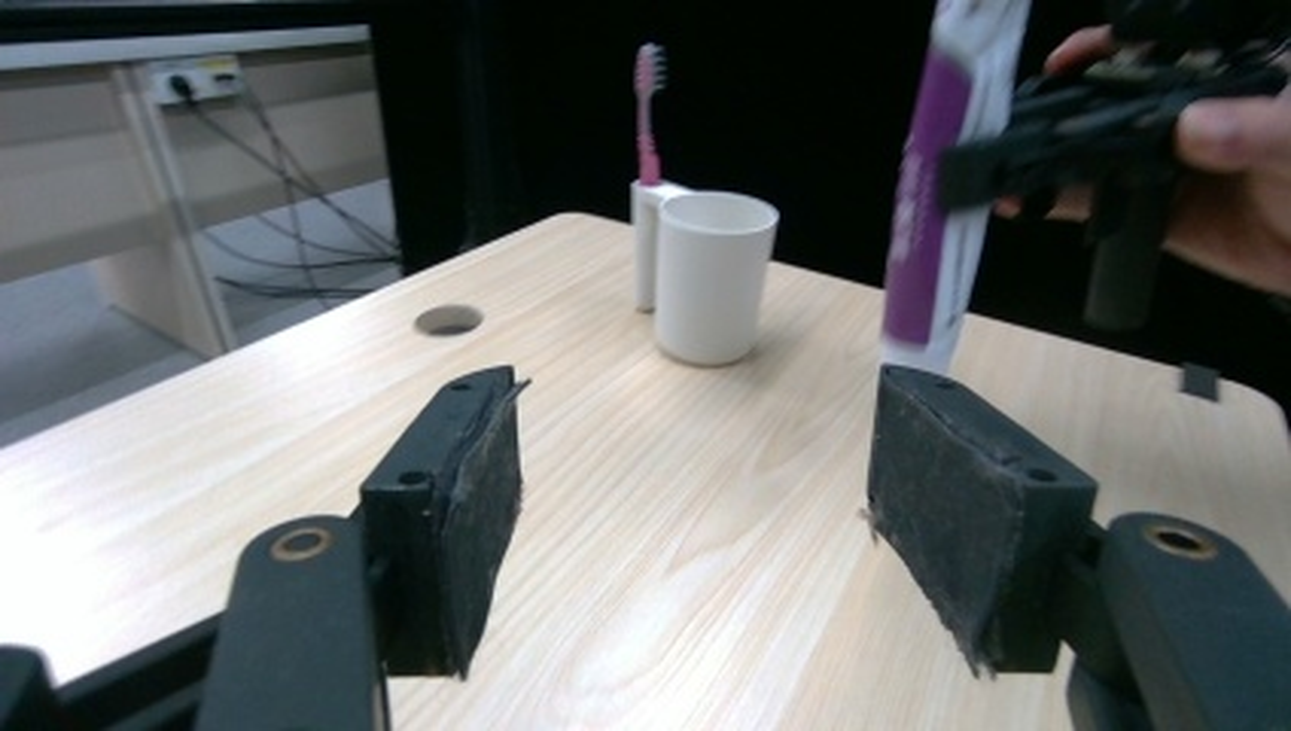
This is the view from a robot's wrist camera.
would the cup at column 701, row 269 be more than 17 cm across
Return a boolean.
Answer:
false
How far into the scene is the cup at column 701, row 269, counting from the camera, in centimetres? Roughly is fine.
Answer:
40 cm
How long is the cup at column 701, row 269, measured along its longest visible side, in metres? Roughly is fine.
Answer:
0.12 m
